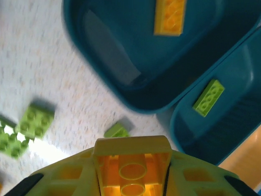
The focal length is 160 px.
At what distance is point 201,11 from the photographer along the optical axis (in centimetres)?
24.9

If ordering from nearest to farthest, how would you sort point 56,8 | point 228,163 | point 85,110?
1. point 56,8
2. point 85,110
3. point 228,163

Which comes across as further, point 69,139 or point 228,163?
point 228,163

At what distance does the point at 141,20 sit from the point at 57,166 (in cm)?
20.8

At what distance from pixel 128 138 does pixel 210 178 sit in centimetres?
3.5

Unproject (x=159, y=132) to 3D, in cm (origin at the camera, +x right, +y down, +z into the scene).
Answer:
(5.3, 6.1, 29.2)

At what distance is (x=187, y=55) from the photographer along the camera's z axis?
9.78 inches

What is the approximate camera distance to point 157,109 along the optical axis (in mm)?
195

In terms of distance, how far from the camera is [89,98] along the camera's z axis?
22.7cm

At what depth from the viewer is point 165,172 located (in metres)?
0.066

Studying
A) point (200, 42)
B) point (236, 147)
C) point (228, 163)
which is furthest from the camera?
point (228, 163)

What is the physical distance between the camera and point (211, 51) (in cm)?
22.7

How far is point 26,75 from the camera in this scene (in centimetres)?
19.0

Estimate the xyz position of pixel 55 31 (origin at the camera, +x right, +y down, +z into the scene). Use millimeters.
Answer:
(-88, -78, 189)

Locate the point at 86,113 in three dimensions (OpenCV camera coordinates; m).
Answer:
(-0.062, 0.023, 0.231)

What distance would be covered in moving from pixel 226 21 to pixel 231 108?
0.577ft

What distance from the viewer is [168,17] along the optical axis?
0.688 ft

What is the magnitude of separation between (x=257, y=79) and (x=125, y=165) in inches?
14.69

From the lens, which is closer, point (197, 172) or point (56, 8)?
point (197, 172)

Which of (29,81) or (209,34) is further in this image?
(209,34)

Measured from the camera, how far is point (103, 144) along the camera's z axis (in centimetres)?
7.0

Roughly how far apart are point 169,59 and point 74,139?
187 millimetres

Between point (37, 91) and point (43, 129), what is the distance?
0.046 m
